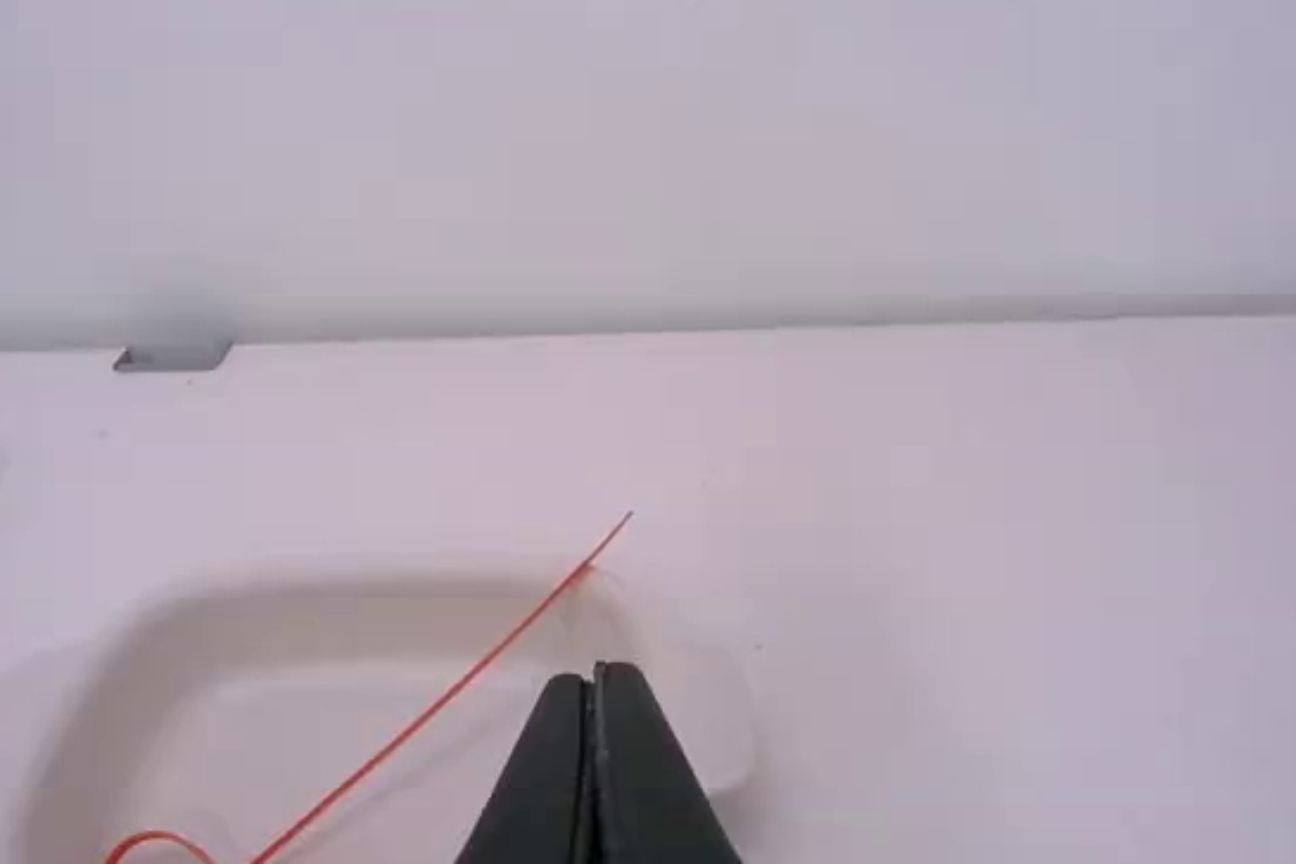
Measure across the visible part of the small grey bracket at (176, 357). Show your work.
Physical size: about 6.7 cm
Endpoints: (114, 361), (225, 355)
Apparent size = sqrt((225 - 114)^2 + (361 - 355)^2) = 111 px
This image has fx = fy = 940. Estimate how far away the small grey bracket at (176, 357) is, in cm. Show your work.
Distance = focal length * physical size / apparent size = 940 * 6.7 / 111 = 56.7 cm
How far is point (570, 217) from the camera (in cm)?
56.5
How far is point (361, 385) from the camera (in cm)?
53.4
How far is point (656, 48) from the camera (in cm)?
51.7
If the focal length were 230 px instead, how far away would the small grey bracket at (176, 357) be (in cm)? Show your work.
Distance = focal length * physical size / apparent size = 230 * 6.7 / 111 = 13.9 cm
